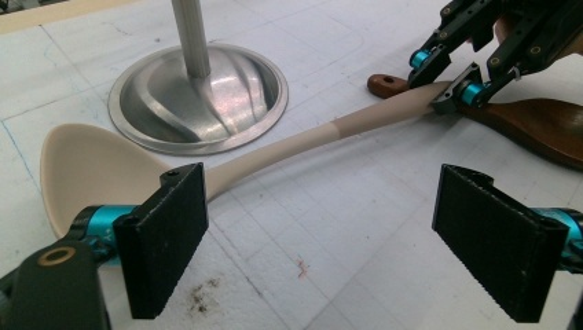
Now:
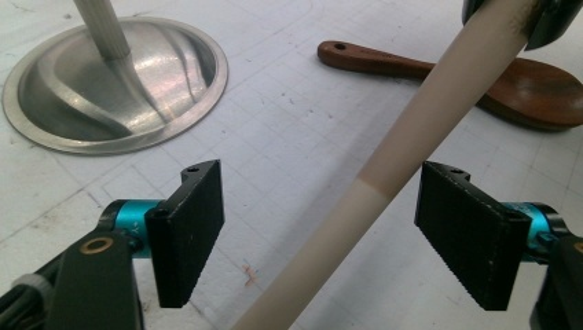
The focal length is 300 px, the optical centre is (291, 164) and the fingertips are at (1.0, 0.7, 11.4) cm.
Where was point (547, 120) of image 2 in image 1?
out of view
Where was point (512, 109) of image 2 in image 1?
[551, 148]
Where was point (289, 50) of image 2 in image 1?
[342, 79]
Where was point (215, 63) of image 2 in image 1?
[277, 87]
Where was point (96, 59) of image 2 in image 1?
[183, 77]
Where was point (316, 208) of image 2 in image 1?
[362, 218]
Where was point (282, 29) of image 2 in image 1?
[336, 61]
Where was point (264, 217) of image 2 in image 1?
[316, 221]
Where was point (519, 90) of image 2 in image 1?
[559, 131]
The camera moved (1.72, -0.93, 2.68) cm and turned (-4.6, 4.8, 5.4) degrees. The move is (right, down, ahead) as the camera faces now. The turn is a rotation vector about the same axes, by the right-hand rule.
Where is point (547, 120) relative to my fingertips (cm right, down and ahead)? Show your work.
Same point in image 1: out of view, so can't triangulate
Depth by eye ~ 21.4 cm
Right of the camera ~ 18.5 cm
Down from the camera ~ -3.2 cm
Offset = (right, down, depth) - fingertips = (18.5, -3.2, 21.4) - (1.0, 0.7, 11.4) = (17.5, -3.9, 10.0) cm
Between the fingers? no
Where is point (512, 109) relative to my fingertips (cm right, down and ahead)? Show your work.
Same point in image 1: (551, 148)
Lens distortion: small
Without the rotation = (551, 148) rotated by (4.6, -4.8, -5.4) degrees = (509, 104)
Parallax in y = 104 - 109 = -5 px, too small to triangulate
Depth by eye ~ 21.7 cm
Right of the camera ~ 16.2 cm
Down from the camera ~ -4.1 cm
Offset = (right, down, depth) - fingertips = (16.2, -4.1, 21.7) - (1.0, 0.7, 11.4) = (15.2, -4.8, 10.3) cm
Between the fingers? no
